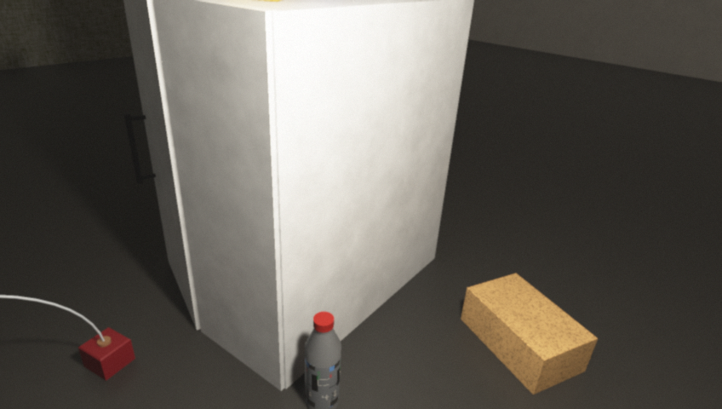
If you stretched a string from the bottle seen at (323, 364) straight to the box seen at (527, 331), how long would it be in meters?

Approximately 0.363 meters.

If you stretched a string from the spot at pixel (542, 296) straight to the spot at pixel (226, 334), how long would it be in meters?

Approximately 0.590 meters.

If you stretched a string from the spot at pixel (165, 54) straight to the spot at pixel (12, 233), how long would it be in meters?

Approximately 0.810 meters.

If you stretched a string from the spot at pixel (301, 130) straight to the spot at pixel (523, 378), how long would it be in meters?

Approximately 0.566 meters.

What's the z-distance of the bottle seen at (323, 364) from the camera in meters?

Approximately 0.675 meters.

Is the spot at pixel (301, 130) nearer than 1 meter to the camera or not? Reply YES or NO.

YES.

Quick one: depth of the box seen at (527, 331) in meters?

Estimated at 0.801 meters.

